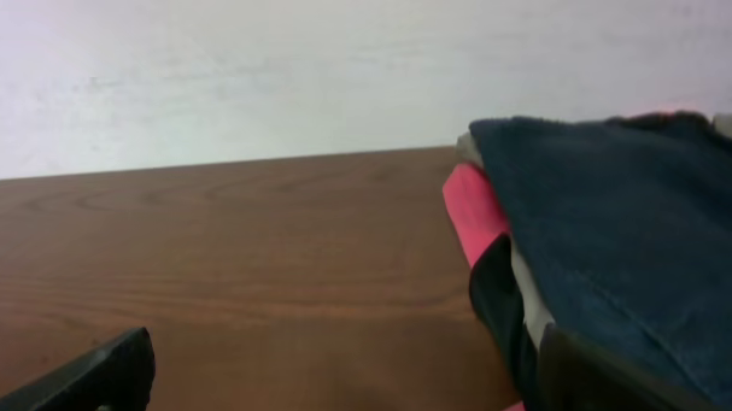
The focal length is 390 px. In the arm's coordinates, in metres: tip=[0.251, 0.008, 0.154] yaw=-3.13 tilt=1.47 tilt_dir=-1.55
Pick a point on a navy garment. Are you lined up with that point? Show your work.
Navy garment: at (613, 187)
Where the gripper would land if lowered straight down: below the image
Offset right in the image ≈ 0.238 m
Offset up in the image ≈ 0.262 m
Image right, in the arm's axes = (cos(yaw), sin(yaw)) = (cos(-3.13), sin(-3.13)) = (-1.000, -0.012)
Image up, in the arm's axes = (-sin(yaw), cos(yaw)) = (0.012, -1.000)
Move = offset right * image right + offset up * image up = 0.238 * (-1.000, -0.012) + 0.262 * (0.012, -1.000) = (-0.235, -0.265) m
Goal = tip + move = (0.251, 0.008) + (-0.235, -0.265) = (0.016, -0.257) m
Distance to move = sqrt((-0.235)^2 + (-0.265)^2) = 0.354 m
Lined up (within 0.02 m)? 0.354 >= 0.02, so no
